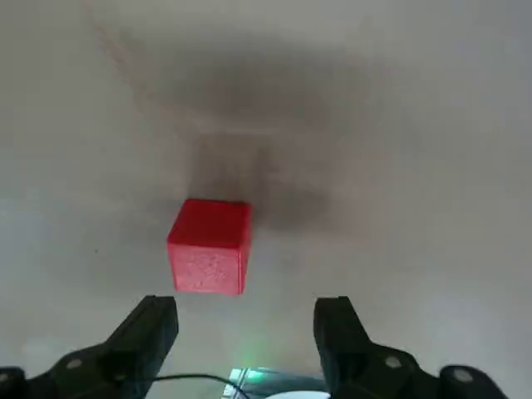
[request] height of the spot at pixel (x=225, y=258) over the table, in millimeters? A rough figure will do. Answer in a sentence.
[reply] Its height is 50 mm.
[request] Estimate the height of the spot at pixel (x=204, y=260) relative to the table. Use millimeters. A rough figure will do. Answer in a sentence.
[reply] It's 50 mm up.
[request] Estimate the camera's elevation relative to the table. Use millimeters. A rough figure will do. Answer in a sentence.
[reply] The camera is at 197 mm.
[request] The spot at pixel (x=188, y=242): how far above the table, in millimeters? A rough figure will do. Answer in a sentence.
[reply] It's 48 mm up.
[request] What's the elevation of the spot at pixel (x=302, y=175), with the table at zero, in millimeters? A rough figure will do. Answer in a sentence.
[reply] It's 0 mm up.
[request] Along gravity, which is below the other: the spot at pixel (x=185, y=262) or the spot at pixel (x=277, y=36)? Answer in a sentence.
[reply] It's the spot at pixel (x=277, y=36).
